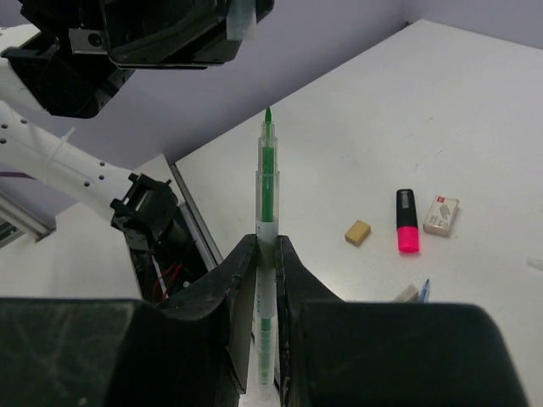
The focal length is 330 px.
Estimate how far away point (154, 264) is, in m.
0.55
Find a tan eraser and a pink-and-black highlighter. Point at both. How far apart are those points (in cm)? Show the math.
Tan eraser: at (357, 231), depth ≈ 46.8 cm
Pink-and-black highlighter: at (405, 231), depth ≈ 44.0 cm
Gap in the image plane ≈ 5.8 cm
Depth gap = 46.8 - 44.0 = 2.8 cm
Distance = √(gap in the image plane² + depth gap²) = √(5.8² + 2.8²) = 6.4 cm
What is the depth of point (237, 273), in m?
0.10
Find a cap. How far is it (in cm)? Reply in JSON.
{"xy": [239, 19], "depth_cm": 10.8}
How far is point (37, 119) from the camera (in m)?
0.60
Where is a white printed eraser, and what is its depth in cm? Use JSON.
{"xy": [441, 214], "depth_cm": 44.1}
